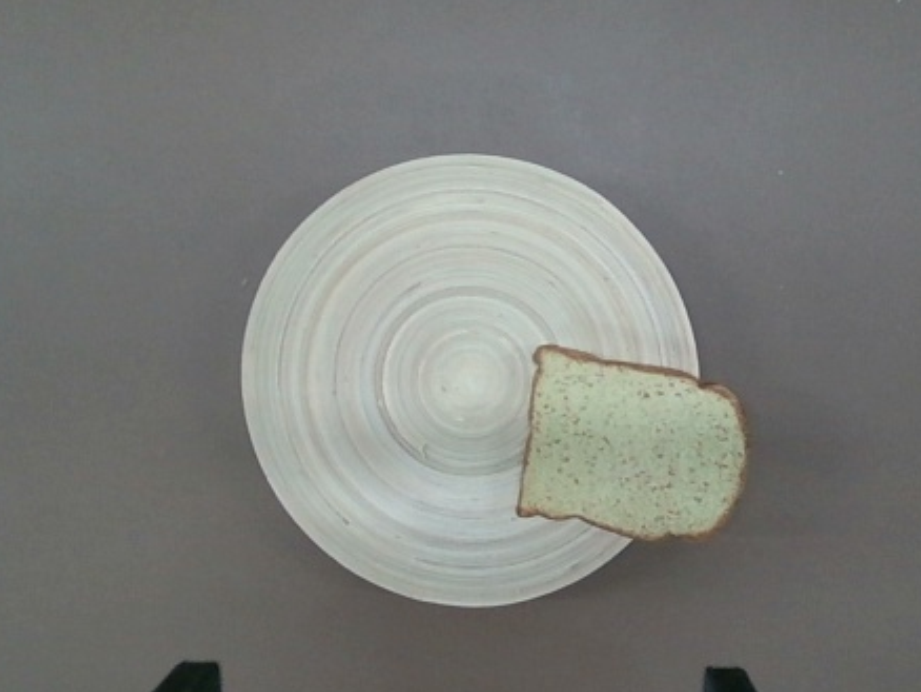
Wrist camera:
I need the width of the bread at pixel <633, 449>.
13.8 cm
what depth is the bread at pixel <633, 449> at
51.8 cm
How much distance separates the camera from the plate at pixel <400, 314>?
55.4 cm
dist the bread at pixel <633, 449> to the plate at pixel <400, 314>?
18.0 cm
